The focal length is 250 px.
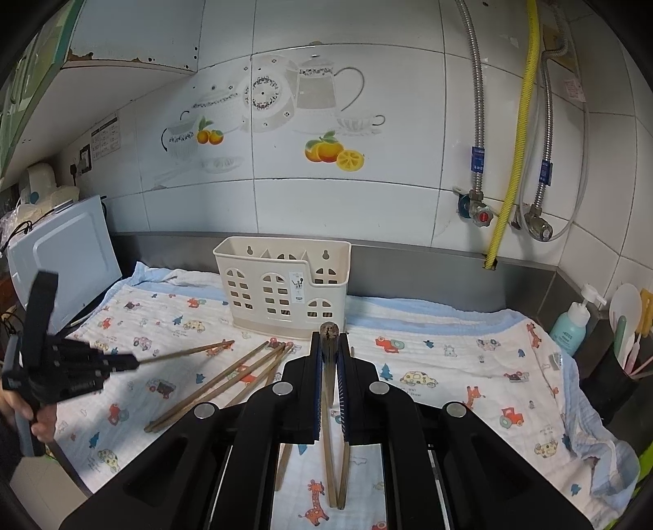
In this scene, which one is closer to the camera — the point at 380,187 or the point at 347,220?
the point at 380,187

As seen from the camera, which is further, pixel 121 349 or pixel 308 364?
pixel 121 349

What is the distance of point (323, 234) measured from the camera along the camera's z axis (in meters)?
0.461

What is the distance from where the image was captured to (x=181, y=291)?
494 millimetres

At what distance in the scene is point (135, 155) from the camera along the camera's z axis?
0.431 m

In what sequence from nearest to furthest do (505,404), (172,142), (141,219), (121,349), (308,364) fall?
(308,364) < (505,404) < (121,349) < (172,142) < (141,219)

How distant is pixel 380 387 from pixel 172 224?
1.985 ft

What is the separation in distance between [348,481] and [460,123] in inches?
20.38

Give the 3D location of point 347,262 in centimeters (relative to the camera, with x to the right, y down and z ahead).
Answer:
(3.0, -2.2, 35.9)

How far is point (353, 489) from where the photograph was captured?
0.623ft

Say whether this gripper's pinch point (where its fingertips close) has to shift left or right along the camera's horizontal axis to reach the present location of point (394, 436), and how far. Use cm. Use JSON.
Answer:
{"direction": "right", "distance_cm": 1.8}

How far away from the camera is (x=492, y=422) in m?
0.235

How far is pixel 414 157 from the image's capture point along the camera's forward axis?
1.180ft

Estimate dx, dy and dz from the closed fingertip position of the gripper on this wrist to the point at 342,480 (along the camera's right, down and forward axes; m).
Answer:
(0.016, 0.176, 0.069)

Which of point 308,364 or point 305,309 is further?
point 305,309

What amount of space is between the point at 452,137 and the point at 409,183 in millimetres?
114

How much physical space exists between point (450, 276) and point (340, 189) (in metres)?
0.254

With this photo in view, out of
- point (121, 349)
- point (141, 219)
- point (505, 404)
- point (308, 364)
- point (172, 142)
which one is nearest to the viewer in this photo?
point (308, 364)

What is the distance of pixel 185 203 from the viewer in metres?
0.478

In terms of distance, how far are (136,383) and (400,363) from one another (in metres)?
0.408

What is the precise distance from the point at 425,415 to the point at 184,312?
1.577ft

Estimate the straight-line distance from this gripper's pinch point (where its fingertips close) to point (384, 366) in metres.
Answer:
0.246

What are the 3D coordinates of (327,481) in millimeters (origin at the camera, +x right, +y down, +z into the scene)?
(2, 212, 197)

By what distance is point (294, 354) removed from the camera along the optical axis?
14.21 inches

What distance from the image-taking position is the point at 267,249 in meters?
0.386

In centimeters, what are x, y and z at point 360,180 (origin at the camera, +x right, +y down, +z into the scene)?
(5.9, -16.4, 40.0)

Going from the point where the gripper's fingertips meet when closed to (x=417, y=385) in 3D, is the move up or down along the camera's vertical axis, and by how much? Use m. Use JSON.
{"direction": "down", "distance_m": 0.112}
